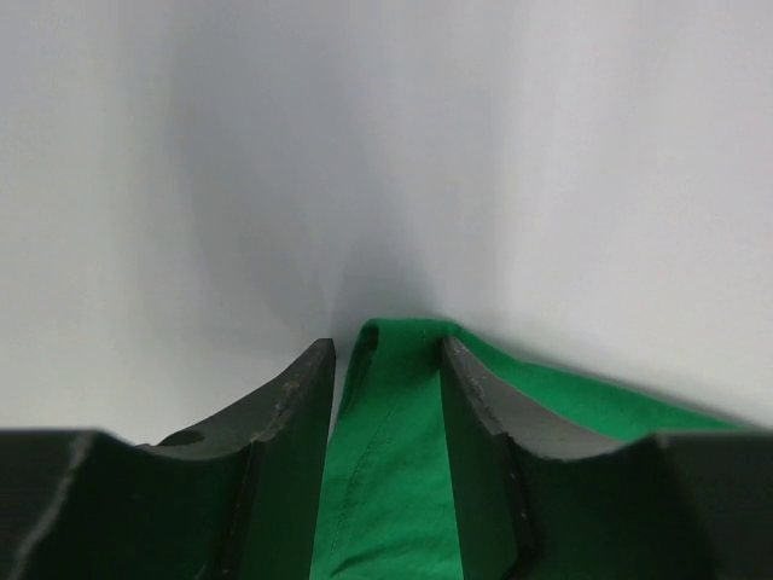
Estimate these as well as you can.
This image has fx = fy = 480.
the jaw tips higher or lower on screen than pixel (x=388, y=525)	higher
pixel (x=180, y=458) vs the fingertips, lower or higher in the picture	lower
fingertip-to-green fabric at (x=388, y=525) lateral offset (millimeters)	right: 1
